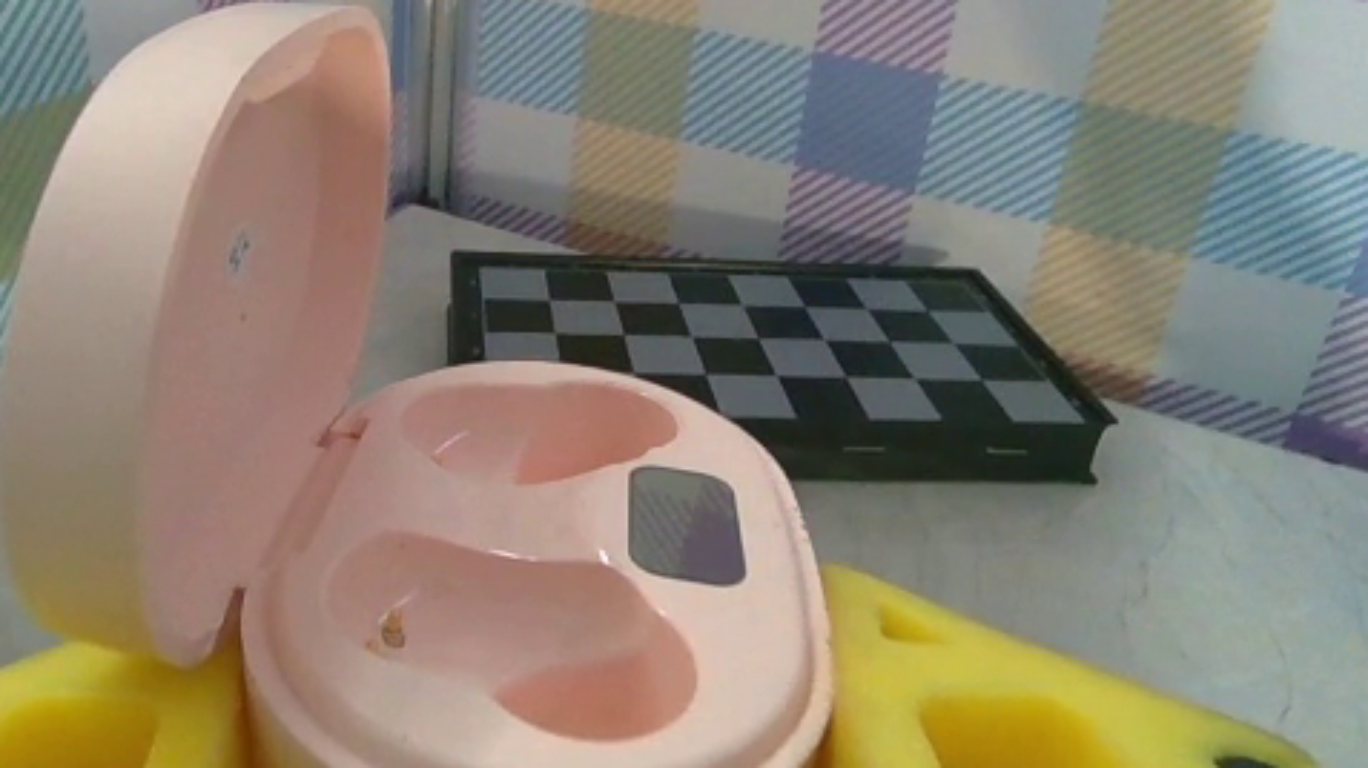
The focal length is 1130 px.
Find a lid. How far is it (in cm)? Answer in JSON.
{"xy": [159, 173], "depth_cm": 5.6}
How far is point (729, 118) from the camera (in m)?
0.839
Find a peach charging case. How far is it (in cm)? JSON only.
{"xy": [517, 588], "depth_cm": 7.6}
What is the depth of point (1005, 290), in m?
0.790
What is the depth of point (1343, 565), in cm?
56.9
